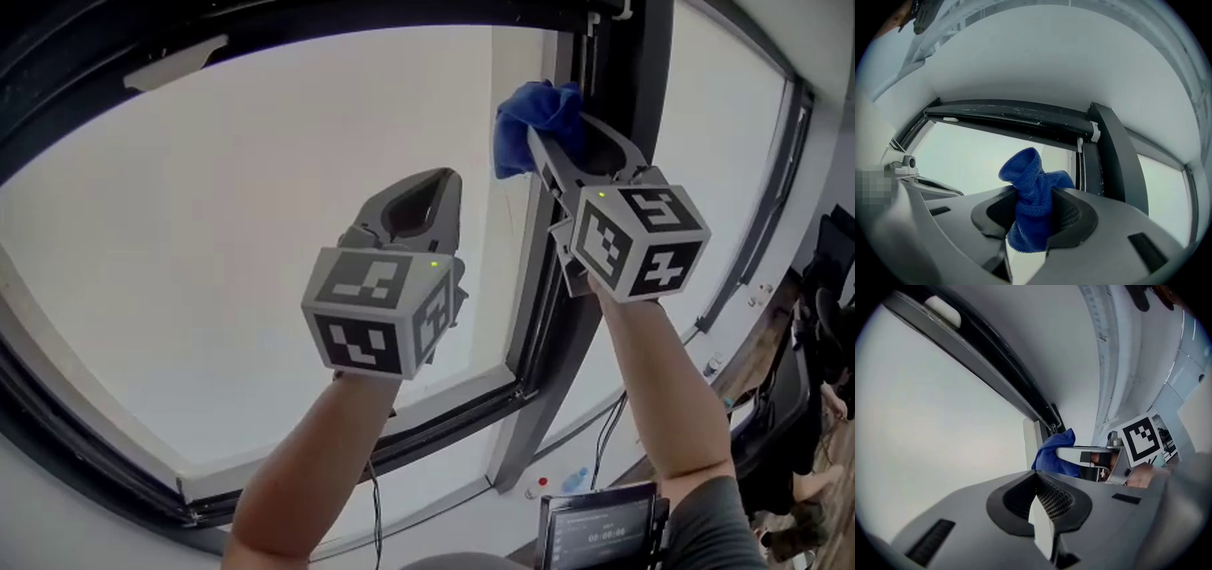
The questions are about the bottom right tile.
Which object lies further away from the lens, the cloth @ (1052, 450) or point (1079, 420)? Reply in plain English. Looking at the cloth @ (1052, 450) and point (1079, 420), the one further back is point (1079, 420).
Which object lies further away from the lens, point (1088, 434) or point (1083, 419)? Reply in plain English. Looking at point (1088, 434) and point (1083, 419), the one further back is point (1088, 434).
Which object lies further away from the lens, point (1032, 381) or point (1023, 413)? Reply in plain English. Looking at point (1032, 381) and point (1023, 413), the one further back is point (1023, 413).
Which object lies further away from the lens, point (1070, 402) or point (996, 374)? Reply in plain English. Looking at point (1070, 402) and point (996, 374), the one further back is point (1070, 402).
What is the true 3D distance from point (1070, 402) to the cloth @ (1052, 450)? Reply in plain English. The distance of point (1070, 402) from the cloth @ (1052, 450) is about 36.0 cm.
